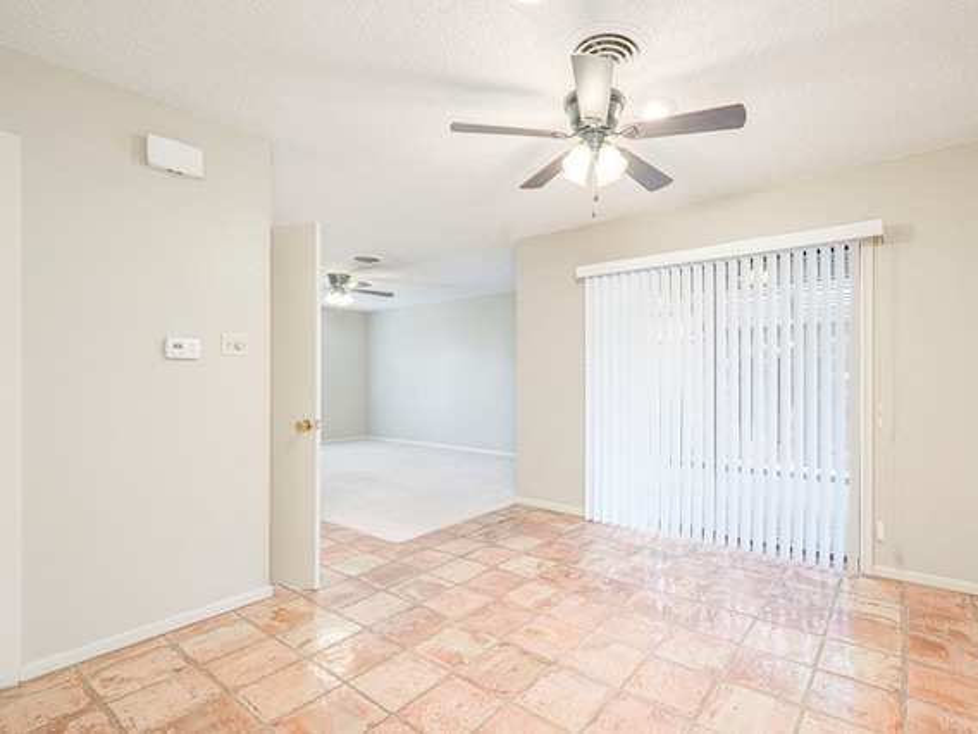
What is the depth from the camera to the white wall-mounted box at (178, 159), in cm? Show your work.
Opposite edges: (145, 149), (204, 164)
Physical size parallel to the image plane: about 28.6 cm
Size in pixels = sqrt((204 - 145)^2 + (164 - 149)^2) = 61 px
Focal length: about 500 px
Depth = focal length * physical size / size in pixels = 500 * 28.6 / 61 = 234.4 cm
